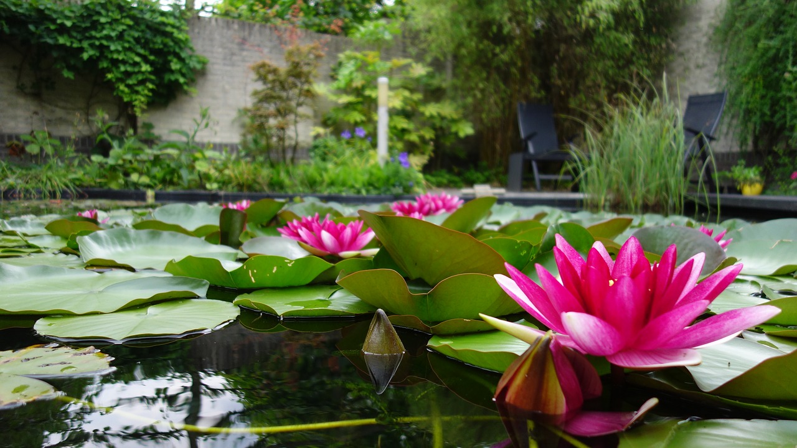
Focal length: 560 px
Check whether the distance from the camera to the green stem located at <276, 427> is below 25 inches.
Answer:
yes
In this picture, how far from the camera is the green lily pad located at <142, 321>? Use a full sentence.
Answer:
Seen from the camera, the green lily pad located at <142, 321> lies at a depth of 15.2 inches.
Guess how far the pink water lily located at <631, 303> is from the lens. Use a full sentence.
Answer:
Seen from the camera, the pink water lily located at <631, 303> lies at a depth of 11.3 inches.
how far apart the green stem located at <276, 427> and the green lily pad located at <142, 321>
Use a full sentence.
Answer:
The real-world distance between the green stem located at <276, 427> and the green lily pad located at <142, 321> is approximately 6.1 inches.
Tell me the distance from the viewpoint to the point at <261, 277>. Use a full sentence.
Answer:
As far as I can tell, the point at <261, 277> is 18.1 inches from the camera.
